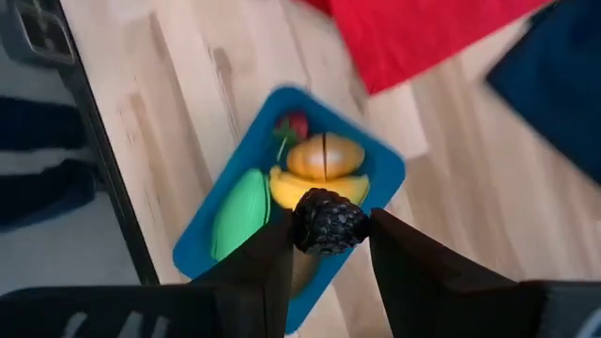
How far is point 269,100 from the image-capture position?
244 mm

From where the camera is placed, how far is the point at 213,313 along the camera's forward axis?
1.45 inches

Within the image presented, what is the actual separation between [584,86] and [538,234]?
14.5 cm

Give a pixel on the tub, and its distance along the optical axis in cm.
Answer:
[380,169], 29.2 cm

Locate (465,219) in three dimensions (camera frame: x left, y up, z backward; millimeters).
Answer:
(-159, -49, -302)

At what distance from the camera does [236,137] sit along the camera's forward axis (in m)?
0.311

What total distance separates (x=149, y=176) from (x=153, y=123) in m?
0.056

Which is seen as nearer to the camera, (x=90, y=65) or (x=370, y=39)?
(x=370, y=39)

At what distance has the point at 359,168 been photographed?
30.1cm

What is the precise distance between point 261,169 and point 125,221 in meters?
0.164

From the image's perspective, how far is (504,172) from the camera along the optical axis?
0.965ft

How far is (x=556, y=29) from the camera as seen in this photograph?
276 millimetres

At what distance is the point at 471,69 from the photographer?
11.35 inches

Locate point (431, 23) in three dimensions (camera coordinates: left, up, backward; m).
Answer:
(-0.118, 0.139, -0.285)

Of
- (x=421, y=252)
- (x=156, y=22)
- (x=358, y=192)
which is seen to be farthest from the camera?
(x=156, y=22)

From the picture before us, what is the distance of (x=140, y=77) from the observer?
31.5 centimetres

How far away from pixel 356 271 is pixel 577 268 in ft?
0.711

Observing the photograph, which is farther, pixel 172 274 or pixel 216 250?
pixel 172 274
